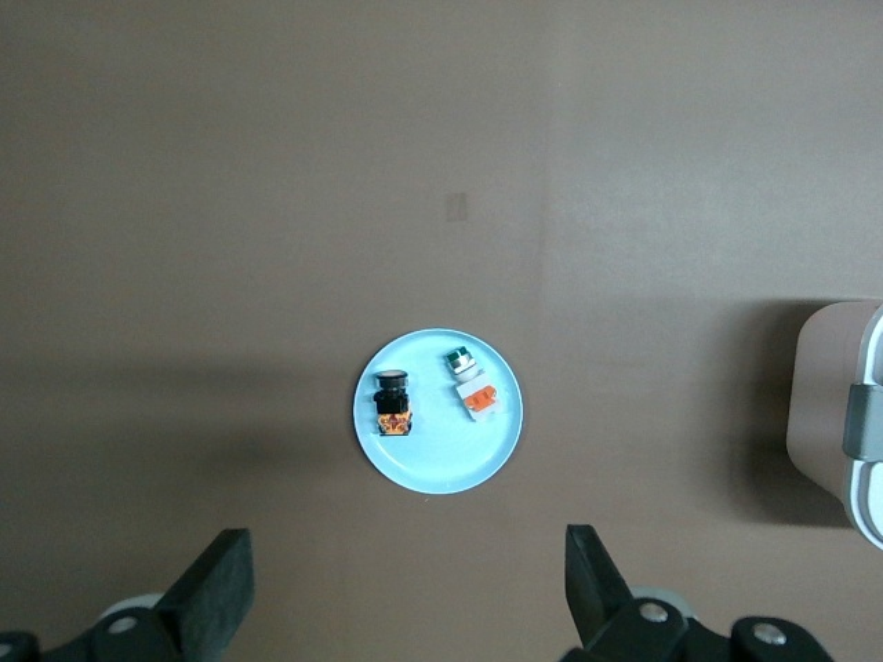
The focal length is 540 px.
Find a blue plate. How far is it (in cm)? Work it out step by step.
Position in the image: (451, 451)
Endpoints: (353, 410), (522, 410)
Size in the image = 522 − 353 = 169 px
Physical size ≈ 18.4 cm
Depth = focal length × physical size / size in the image = 540 × 18.4 / 169 = 58.8 cm
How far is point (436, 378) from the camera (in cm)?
58.8
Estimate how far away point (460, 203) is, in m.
0.57
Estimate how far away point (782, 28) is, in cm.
54.7
